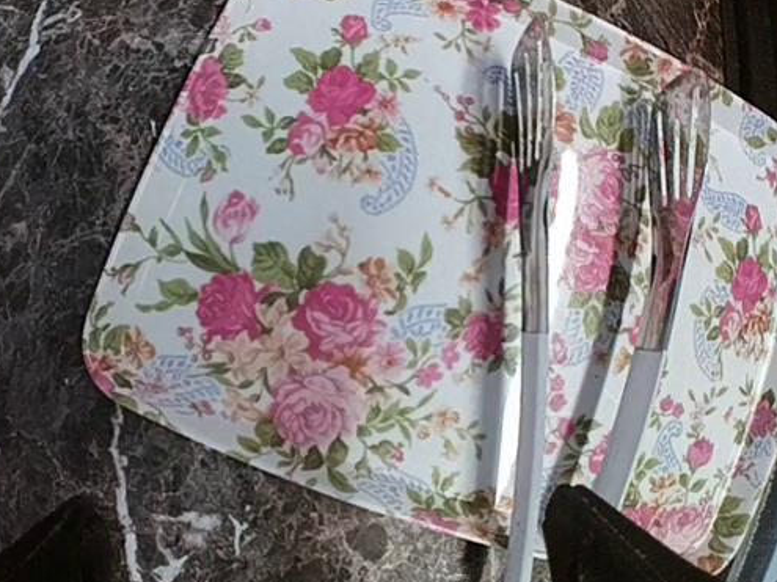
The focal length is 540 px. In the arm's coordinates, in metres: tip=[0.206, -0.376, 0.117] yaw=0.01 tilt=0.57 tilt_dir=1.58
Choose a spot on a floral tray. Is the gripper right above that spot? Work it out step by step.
Floral tray: at (305, 308)
Going straight down, the gripper lands at: (328, 431)
Error right in the picture ≈ -0.008 m
Error up in the picture ≈ 0.046 m
Picture right, in the arm's axes = (cos(yaw), sin(yaw)) = (cos(0.01), sin(0.01)) = (1.000, 0.010)
Picture up, in the arm's axes = (-sin(yaw), cos(yaw)) = (-0.010, 1.000)
Move = error right × picture right + error up × picture up = -0.008 × (1.000, 0.010) + 0.046 × (-0.010, 1.000) = (-0.008, 0.046) m
Target = tip + move = (0.206, -0.376) + (-0.008, 0.046) = (0.198, -0.330) m
Length of the move = √((-0.008)² + 0.046²) = 0.047 m
Lined up (within 0.02 m)? 0.047 ≥ 0.02, so no
